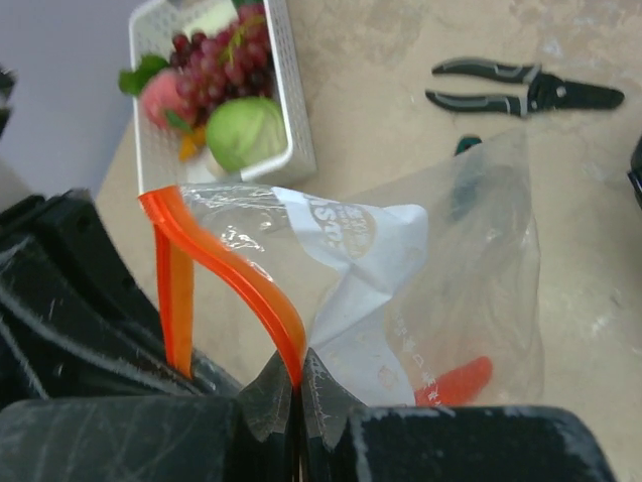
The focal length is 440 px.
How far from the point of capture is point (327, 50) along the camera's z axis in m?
0.544

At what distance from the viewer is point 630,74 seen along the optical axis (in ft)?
1.326

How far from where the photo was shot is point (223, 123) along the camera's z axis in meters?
0.463

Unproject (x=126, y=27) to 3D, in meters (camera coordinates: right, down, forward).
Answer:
(-0.289, -0.316, 0.636)

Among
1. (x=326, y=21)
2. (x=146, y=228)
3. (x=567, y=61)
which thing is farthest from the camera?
(x=146, y=228)

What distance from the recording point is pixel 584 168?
0.407 metres

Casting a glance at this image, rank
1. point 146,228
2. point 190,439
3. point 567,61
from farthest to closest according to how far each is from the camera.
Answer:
point 146,228
point 567,61
point 190,439

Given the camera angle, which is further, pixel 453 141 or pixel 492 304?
pixel 453 141

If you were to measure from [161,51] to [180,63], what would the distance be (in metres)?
0.114

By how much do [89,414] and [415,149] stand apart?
0.473 m

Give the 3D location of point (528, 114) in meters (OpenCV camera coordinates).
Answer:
(0.201, -0.123, 0.432)

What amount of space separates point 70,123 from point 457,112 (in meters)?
0.537

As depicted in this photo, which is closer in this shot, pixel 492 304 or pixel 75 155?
pixel 492 304

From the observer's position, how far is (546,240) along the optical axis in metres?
0.409

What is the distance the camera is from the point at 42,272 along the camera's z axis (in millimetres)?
157

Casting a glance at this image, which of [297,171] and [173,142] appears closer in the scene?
[297,171]

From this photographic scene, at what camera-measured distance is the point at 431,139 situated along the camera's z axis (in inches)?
18.51

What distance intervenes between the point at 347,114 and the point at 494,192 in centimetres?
19.3

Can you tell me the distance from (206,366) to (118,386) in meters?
0.037

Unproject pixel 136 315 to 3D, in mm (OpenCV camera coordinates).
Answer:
(-80, 32, 185)

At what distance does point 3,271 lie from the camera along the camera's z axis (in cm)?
14.5

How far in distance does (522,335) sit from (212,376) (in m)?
0.311

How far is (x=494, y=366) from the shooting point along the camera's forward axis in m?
0.398
